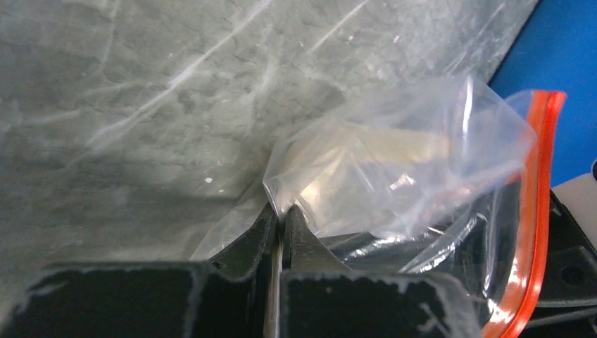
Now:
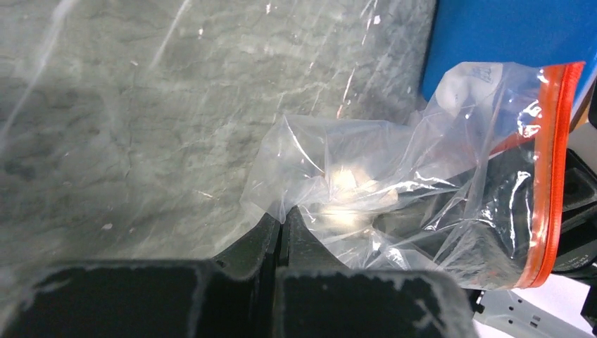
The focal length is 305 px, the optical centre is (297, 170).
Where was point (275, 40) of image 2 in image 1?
[388, 67]
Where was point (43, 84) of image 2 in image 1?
[241, 35]
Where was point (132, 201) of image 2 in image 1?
[235, 164]
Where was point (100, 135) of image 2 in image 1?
[249, 94]
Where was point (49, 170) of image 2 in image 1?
[203, 109]
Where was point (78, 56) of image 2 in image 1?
[273, 22]
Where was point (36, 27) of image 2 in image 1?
out of view
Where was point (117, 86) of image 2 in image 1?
[281, 58]
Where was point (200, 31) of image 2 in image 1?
[351, 37]
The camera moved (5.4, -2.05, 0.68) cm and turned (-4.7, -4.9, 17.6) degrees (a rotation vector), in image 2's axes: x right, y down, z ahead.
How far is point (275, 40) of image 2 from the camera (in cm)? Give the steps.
In image 1: (388, 67)
Lens distortion: small
With the camera's turn undone = (388, 67) rotated by (4.7, 4.9, -17.6) degrees = (379, 7)
Shift in x = 379 - 275 = 104 px
Pixels from centre = 379 - 297 = 82 px
Depth = (focal length * move right - pixels from centre * move ahead) / shift = (305 * 5.4 - 82 * 0.68) / 104 = (1647 - 55.76) / 104 = 1591.24 / 104 = 15.3 cm
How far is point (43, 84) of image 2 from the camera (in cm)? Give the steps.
In image 1: (241, 35)
Lens distortion: small
With the camera's turn undone = (241, 35) rotated by (4.7, 4.9, -17.6) degrees = (223, 27)
Shift in x = 223 - 43 = 180 px
Pixels from centre = 223 - 297 = -74 px
Depth = (focal length * move right - pixels from centre * move ahead) / shift = (305 * 5.4 - (-74) * 0.68) / 180 = (1647 - (-50.32)) / 180 = 1697.32 / 180 = 9.4 cm
